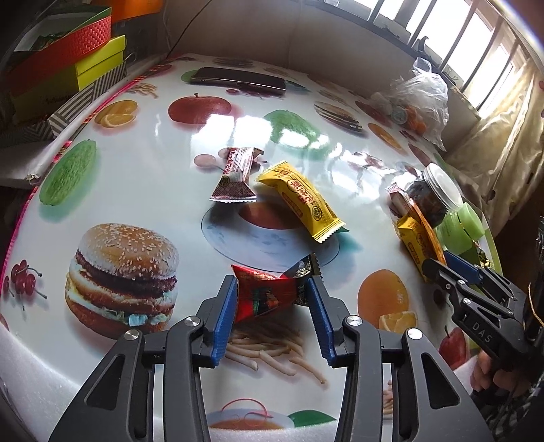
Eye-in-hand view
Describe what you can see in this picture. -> A black gripper is positioned around a shiny red and black packet on a table covered with a food-print cloth, with other wrapped snacks, a dark jar and a plastic bag further back.
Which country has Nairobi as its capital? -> Kenya
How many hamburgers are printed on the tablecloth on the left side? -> There is one hamburger printed there.
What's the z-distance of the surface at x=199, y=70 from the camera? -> 28.5 cm
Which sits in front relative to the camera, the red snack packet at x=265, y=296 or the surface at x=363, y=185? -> The red snack packet at x=265, y=296
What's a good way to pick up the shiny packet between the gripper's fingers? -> Squeeze it gently, so the contents aren't crushed.
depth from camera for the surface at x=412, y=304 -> 15.8 cm
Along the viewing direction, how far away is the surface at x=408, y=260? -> 18.3 cm
